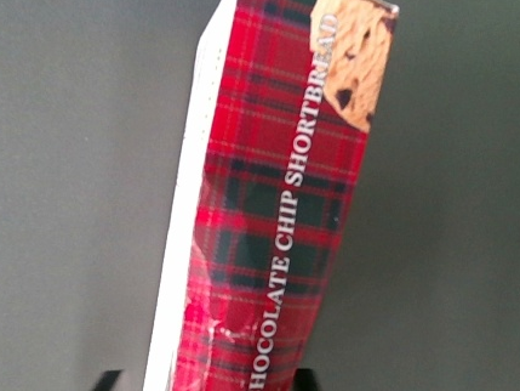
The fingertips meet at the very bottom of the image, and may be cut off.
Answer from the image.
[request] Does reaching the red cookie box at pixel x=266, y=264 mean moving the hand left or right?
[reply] Right, that's it.
